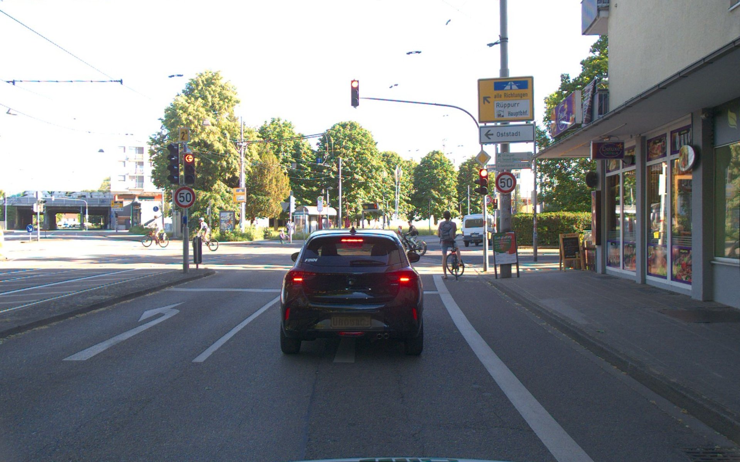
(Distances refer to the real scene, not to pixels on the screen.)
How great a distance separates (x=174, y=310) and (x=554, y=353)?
6.59 metres

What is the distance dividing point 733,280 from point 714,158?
202 centimetres

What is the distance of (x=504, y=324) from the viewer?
31.6ft

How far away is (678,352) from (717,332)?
1264 millimetres

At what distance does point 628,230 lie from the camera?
15.4 metres

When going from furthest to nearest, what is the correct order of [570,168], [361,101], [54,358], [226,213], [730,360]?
[226,213], [570,168], [361,101], [54,358], [730,360]

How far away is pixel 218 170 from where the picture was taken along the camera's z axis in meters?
58.4

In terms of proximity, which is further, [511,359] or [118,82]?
[118,82]

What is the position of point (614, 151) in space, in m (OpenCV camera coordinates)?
(5.31, -1.62, 13.85)

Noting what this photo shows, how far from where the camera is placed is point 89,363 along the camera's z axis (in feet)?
22.1

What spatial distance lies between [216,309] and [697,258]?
8.56m

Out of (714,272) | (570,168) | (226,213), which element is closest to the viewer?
(714,272)

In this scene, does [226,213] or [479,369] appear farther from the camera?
[226,213]

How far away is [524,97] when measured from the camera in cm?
1743

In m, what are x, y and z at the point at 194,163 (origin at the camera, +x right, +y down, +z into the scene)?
(-16.87, -5.63, 57.70)

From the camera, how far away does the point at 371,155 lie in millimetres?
76633

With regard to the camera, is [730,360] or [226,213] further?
[226,213]

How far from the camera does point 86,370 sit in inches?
250

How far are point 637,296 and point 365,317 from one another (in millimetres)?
6715

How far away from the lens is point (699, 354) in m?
6.74

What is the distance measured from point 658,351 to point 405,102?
15.0 meters

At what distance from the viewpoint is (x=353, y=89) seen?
20.6 metres

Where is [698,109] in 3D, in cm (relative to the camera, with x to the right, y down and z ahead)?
(562, -196, 1086)
